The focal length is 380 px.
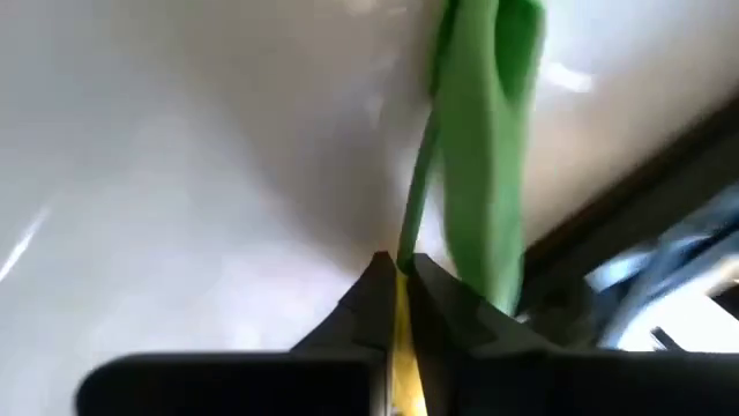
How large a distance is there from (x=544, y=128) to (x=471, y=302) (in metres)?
0.062

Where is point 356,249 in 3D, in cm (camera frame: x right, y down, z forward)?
(-0.4, 1.3, 11.8)

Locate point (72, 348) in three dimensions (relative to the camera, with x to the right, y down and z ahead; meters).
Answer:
(-0.087, 0.042, 0.110)

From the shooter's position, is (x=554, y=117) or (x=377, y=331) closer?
(x=377, y=331)

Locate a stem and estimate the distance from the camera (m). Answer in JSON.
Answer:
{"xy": [417, 198], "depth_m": 0.100}

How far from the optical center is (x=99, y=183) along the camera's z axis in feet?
0.265

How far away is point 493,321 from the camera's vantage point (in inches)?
2.57

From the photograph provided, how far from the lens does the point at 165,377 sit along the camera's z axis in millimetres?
35

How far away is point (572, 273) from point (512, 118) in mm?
89

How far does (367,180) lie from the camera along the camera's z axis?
4.00 inches

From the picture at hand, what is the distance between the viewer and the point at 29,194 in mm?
78

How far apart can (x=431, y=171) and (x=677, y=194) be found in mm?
100

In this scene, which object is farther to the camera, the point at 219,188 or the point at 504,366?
the point at 219,188

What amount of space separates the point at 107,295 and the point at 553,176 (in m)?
0.137

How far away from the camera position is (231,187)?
9.1 centimetres

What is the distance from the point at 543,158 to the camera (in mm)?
115

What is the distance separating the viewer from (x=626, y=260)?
0.144 metres

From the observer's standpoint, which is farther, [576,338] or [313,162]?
[576,338]
